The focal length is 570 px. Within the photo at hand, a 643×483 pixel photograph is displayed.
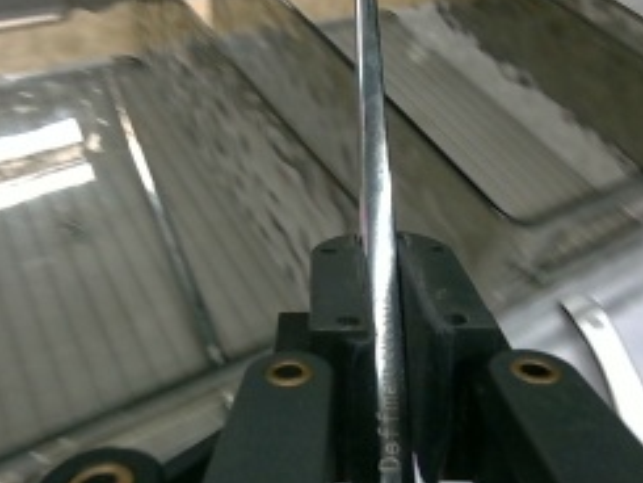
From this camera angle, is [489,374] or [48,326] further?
[48,326]

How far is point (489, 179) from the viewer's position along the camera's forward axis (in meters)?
0.32

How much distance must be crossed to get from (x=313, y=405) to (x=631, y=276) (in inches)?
10.65

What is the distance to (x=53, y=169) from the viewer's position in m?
0.28

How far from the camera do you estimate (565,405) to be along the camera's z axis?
63 mm

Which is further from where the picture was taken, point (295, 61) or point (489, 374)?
point (295, 61)

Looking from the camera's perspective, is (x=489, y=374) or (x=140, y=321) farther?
(x=140, y=321)

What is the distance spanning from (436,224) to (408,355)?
139 millimetres

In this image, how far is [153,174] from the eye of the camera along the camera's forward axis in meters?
0.28

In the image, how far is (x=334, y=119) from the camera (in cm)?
26.5

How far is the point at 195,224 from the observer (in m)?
0.27

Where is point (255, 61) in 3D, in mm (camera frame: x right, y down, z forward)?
(-37, -100, 318)

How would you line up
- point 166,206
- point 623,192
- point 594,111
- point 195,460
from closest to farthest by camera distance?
point 195,460 < point 623,192 < point 166,206 < point 594,111

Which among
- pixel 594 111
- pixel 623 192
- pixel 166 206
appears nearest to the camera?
pixel 623 192

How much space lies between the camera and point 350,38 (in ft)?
1.30

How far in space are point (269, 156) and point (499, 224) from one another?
94 millimetres

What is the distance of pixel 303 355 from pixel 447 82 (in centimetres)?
33.7

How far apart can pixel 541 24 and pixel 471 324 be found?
30.1cm

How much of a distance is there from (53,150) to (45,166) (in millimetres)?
11

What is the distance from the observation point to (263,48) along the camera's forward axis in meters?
0.30

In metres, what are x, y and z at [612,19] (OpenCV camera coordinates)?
(0.167, -0.127, 0.322)

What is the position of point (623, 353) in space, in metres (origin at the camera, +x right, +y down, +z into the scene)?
(0.127, 0.047, 0.236)

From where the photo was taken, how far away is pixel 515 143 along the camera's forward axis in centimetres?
34.3
